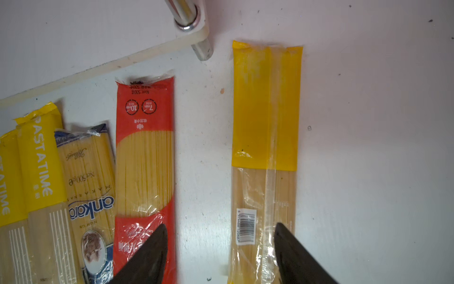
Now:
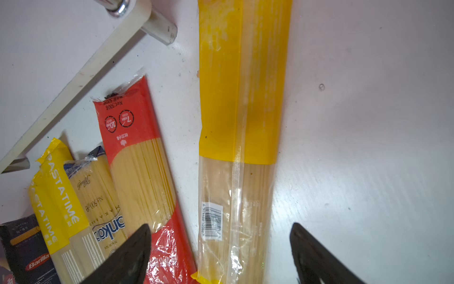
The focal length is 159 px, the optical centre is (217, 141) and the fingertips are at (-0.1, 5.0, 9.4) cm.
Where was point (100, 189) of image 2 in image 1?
[93, 165]
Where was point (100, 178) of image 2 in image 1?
[96, 154]
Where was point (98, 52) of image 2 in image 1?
[154, 48]
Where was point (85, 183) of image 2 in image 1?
[78, 156]
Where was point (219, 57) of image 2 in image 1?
[253, 89]
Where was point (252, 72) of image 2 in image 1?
[280, 102]
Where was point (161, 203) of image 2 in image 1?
[161, 189]
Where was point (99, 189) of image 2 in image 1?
[92, 164]
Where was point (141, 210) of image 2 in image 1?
[138, 192]
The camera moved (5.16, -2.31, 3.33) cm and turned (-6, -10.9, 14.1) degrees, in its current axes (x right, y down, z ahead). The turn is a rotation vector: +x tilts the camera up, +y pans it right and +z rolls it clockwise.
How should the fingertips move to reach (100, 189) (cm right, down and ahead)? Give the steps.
Same point in image 1: (93, 165)
Lens distortion: small
Corrected for the turn = (93, 165) rotated by (6, 10.9, -14.1) degrees = (143, 169)
Disparity in x = 143 - 100 = 43 px
Pixels from centre = 143 - 217 = -74 px
Depth = (focal length * move right - pixels from centre * move ahead) / disparity = (159 * 5.16 - (-74) * 3.33) / 43 = (820.44 - (-246.42)) / 43 = 1066.86 / 43 = 24.8 cm
Right of the camera: about -18.3 cm
Down from the camera: about 7.0 cm
From the fingertips = (right, down, depth) - fingertips = (-18.3, 7.0, 24.8) - (-0.1, 5.0, 9.4) = (-18.2, 2.0, 15.4) cm
Would the fingertips close on that exact spot? no
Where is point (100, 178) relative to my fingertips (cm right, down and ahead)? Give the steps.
Same point in image 1: (96, 154)
Lens distortion: small
Corrected for the turn = (96, 154) rotated by (6, 10.9, -14.1) degrees = (143, 159)
Disparity in x = 143 - 100 = 43 px
Pixels from centre = 143 - 217 = -74 px
Depth = (focal length * move right - pixels from centre * move ahead) / disparity = (159 * 5.16 - (-74) * 3.33) / 43 = (820.44 - (-246.42)) / 43 = 1066.86 / 43 = 24.8 cm
Right of the camera: about -18.2 cm
Down from the camera: about 5.4 cm
From the fingertips = (right, down, depth) - fingertips = (-18.2, 5.4, 24.8) - (-0.1, 5.0, 9.4) = (-18.1, 0.4, 15.4) cm
Would the fingertips close on that exact spot? no
